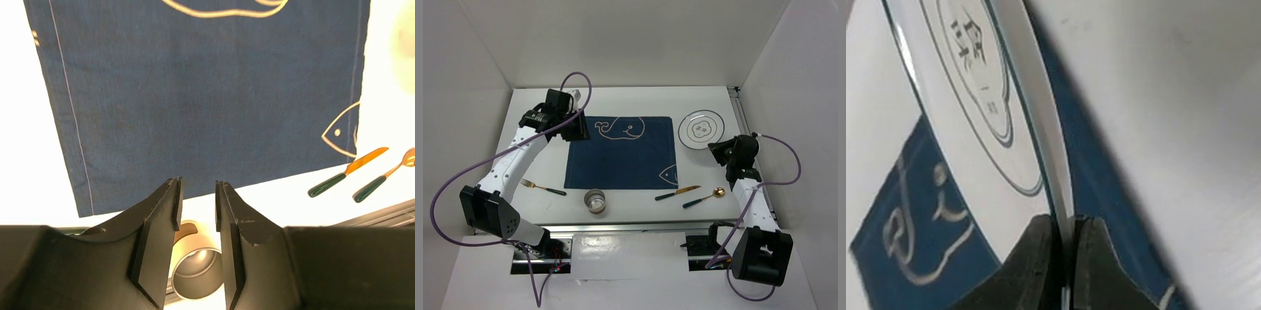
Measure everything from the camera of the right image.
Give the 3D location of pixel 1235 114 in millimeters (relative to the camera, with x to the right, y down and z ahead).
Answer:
(87, -19, 262)

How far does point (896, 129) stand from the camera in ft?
1.925

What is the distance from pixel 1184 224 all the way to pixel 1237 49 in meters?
0.096

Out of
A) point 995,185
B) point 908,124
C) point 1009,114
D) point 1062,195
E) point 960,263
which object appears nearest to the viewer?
point 1062,195

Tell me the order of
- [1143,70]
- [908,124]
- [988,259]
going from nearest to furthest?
[1143,70] < [988,259] < [908,124]

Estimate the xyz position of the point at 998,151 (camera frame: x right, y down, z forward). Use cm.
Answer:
(-2.0, -0.1, 21.2)

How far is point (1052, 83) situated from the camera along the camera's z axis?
375mm

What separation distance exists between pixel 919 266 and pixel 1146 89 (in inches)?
13.85

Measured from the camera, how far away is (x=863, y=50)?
0.637 metres

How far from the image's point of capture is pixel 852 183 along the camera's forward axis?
0.711 meters

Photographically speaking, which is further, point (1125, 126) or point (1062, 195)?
point (1125, 126)

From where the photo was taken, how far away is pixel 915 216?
567 mm

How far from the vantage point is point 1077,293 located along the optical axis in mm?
92

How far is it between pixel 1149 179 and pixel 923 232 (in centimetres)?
30.8

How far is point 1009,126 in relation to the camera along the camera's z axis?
192 mm

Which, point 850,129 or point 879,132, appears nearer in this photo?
point 879,132

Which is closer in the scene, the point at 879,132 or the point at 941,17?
the point at 941,17

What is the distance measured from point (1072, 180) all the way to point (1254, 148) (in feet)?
0.448

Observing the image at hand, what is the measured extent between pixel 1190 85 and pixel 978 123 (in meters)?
0.120

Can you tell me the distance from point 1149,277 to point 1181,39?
0.134 meters

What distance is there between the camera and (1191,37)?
11.03 inches

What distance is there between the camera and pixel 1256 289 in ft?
0.866

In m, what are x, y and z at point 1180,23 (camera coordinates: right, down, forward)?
(0.065, -0.068, 0.286)
